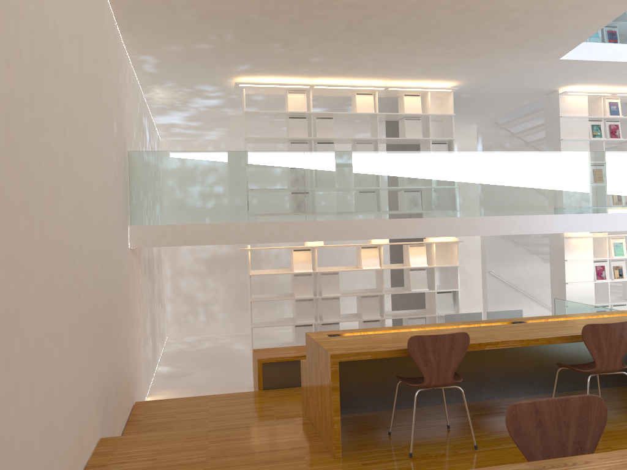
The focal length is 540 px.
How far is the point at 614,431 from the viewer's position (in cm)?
341

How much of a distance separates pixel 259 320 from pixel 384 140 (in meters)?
2.94

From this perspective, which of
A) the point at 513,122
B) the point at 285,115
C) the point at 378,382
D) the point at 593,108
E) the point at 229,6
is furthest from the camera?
the point at 513,122

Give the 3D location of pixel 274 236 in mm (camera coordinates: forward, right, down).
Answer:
(5719, -410, 16)

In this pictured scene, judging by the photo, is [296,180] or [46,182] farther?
[296,180]

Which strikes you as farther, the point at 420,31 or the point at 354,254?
the point at 354,254

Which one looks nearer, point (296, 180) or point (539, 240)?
point (296, 180)

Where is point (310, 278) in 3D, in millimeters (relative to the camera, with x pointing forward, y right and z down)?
(7103, -36, 565)

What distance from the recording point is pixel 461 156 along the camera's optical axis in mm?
6283

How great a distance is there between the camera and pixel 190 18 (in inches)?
198

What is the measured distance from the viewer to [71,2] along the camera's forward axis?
3.18 metres

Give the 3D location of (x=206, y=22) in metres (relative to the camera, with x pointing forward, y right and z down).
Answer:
(5.12, -1.01, -2.00)

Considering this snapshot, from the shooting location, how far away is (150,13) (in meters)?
4.87

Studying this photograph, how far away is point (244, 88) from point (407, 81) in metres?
2.14

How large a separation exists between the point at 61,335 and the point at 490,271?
848 centimetres

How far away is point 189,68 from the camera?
632cm

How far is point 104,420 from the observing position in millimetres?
3799

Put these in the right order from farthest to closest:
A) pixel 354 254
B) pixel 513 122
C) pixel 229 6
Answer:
pixel 354 254, pixel 513 122, pixel 229 6

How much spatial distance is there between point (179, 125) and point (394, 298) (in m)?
4.80

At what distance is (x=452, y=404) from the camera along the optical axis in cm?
406

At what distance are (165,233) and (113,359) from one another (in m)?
1.58

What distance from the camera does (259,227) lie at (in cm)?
569

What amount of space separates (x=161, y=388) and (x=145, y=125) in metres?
3.58
